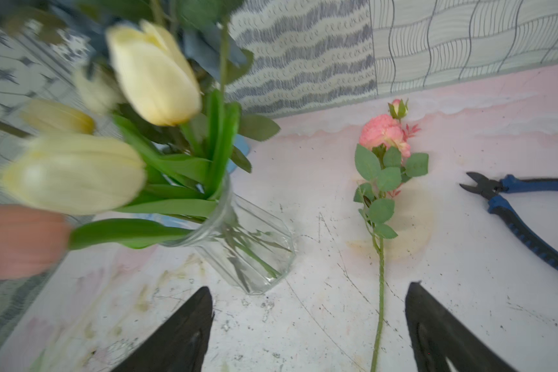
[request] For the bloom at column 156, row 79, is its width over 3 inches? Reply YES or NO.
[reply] NO
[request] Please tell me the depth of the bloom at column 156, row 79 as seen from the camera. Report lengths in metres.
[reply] ~0.101 metres
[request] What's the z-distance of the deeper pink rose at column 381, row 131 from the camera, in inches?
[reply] ~13.0 inches
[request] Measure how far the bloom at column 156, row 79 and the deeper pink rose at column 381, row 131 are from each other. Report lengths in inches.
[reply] ~11.6 inches
